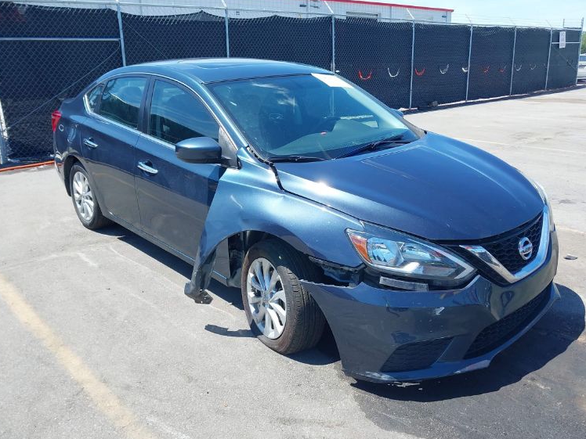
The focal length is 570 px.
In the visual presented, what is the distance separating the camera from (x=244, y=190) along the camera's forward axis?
3445 mm

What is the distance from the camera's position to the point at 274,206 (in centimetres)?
323

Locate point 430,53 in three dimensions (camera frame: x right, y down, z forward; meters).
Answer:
(3.90, -4.71, 16.21)

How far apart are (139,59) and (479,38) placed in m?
11.3

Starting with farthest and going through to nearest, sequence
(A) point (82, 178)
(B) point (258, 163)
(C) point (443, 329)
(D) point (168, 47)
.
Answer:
(D) point (168, 47) > (A) point (82, 178) > (B) point (258, 163) > (C) point (443, 329)

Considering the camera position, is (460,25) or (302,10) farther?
(302,10)

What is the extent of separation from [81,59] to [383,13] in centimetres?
2226

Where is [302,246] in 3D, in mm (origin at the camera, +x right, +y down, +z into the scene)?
(48, 146, 3046)

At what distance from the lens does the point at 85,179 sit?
5528mm

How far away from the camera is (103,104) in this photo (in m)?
5.21

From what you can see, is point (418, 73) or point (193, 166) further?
point (418, 73)

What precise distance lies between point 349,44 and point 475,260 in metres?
12.2

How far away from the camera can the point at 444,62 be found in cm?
1677

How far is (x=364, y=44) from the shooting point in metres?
14.5

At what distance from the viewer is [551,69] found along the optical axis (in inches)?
860

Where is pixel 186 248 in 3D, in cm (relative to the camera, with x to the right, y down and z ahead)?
(-77, 21, 414)

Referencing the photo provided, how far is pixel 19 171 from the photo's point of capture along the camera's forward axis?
894 cm

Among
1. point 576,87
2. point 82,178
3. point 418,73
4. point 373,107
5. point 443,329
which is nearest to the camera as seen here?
point 443,329

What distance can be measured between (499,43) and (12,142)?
15129 mm

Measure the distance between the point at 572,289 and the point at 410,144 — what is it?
165cm

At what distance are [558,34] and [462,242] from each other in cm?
2162

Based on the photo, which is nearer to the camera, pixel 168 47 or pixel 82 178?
pixel 82 178

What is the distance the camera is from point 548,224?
3425 mm
